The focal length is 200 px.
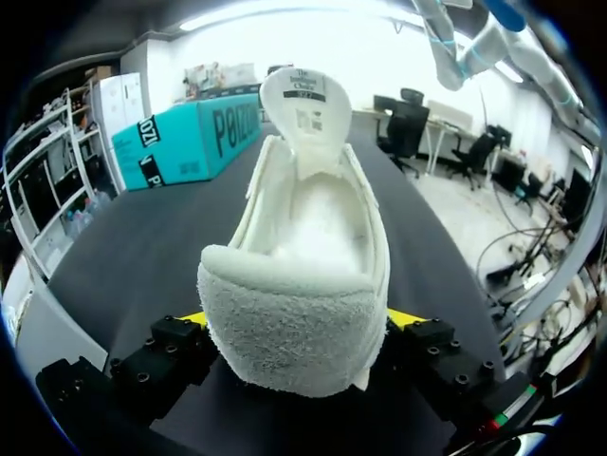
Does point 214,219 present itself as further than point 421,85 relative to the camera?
No

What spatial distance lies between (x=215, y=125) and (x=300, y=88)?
0.295 metres

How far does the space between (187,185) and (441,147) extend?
3583mm

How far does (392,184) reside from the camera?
33.1cm

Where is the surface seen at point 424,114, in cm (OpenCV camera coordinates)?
(127.3, -127.5, 158.3)

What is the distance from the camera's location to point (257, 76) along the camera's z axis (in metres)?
2.097

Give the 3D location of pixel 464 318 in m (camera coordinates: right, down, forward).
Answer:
(0.148, 0.079, 0.130)

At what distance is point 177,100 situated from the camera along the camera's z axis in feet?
7.704

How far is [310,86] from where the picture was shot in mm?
114

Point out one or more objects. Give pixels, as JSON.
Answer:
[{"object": "shoe", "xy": [303, 238]}]

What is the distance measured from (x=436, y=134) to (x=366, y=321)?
342.2 cm

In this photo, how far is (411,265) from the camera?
18.5 cm

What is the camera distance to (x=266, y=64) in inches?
78.76

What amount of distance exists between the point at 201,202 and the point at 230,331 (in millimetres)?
279

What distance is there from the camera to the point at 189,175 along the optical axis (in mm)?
338

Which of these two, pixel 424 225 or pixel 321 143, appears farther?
pixel 424 225

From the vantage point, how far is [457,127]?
7.286 ft

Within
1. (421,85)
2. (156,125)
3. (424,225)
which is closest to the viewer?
(424,225)
